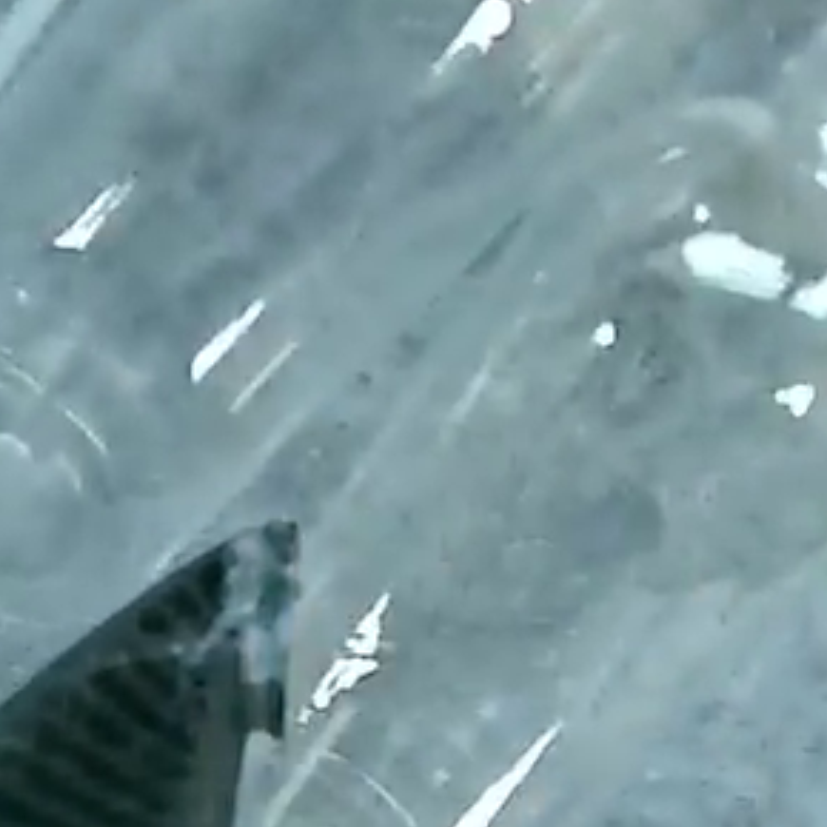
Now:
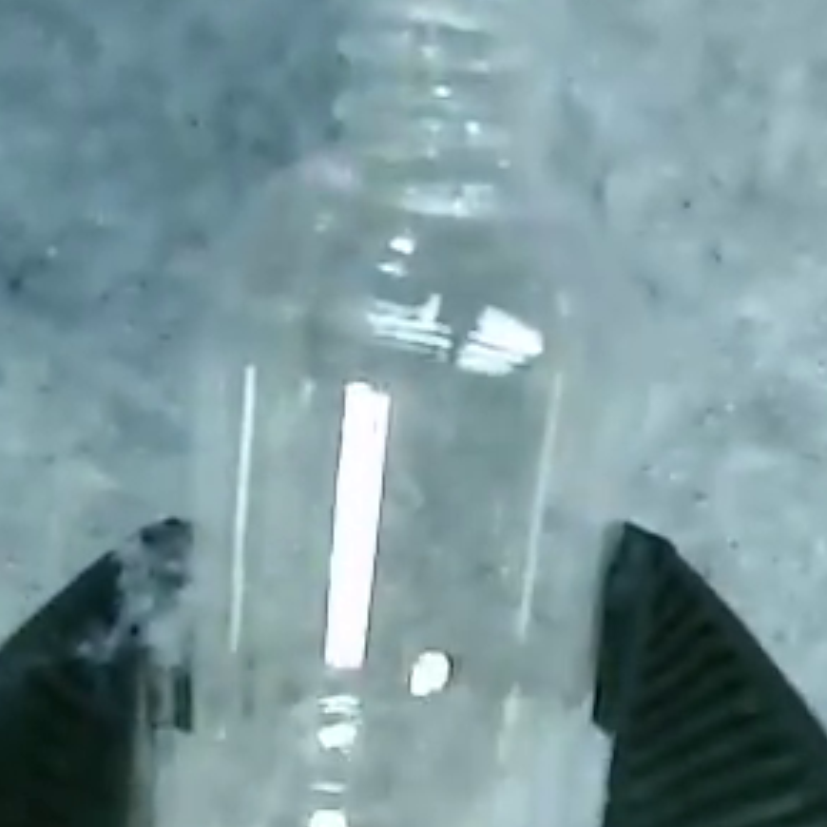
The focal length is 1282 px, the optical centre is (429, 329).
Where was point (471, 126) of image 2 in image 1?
moved
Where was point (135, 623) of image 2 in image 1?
on the gripper
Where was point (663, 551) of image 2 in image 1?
on the gripper
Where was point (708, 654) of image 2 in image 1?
on the gripper
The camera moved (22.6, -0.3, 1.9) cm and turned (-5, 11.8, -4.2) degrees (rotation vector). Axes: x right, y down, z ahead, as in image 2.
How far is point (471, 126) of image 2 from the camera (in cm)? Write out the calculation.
Same point in image 1: it moved, so can't triangulate
Depth: about 12.0 cm
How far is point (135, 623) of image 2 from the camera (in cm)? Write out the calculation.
Same point in image 1: it moves with the camera, so can't triangulate
Depth: about 10.7 cm
